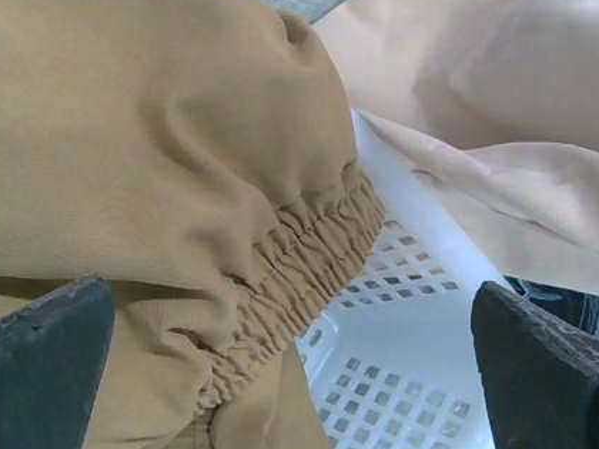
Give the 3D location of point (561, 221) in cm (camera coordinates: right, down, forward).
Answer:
(7.7, -0.1, 18.0)

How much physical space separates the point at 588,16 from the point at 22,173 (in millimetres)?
191

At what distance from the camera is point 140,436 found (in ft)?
0.569

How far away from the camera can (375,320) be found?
328mm

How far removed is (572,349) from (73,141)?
0.420ft

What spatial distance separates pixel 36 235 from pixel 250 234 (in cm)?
6.1

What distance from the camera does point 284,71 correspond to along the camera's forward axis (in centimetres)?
17.8

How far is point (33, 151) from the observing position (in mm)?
156

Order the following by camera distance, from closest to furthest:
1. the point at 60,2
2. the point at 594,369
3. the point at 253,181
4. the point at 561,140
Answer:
the point at 594,369, the point at 60,2, the point at 253,181, the point at 561,140

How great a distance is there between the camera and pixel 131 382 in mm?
173

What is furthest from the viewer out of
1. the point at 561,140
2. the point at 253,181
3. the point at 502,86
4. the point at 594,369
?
the point at 502,86

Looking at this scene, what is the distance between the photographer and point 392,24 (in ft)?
1.129

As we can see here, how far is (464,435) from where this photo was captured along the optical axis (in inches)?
10.59

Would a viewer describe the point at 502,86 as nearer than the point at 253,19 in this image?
No

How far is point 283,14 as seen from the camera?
189 millimetres

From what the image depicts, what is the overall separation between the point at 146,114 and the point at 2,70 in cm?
3.7

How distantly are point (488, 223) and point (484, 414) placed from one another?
90 mm

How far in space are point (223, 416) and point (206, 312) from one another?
80 mm

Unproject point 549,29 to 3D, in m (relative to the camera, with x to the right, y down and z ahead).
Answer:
(0.096, -0.075, 0.231)

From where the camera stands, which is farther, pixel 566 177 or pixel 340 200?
pixel 340 200

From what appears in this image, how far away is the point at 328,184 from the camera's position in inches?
7.88

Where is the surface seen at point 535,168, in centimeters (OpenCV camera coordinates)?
(7.5, -1.8, 19.3)

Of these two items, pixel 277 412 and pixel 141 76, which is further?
pixel 277 412
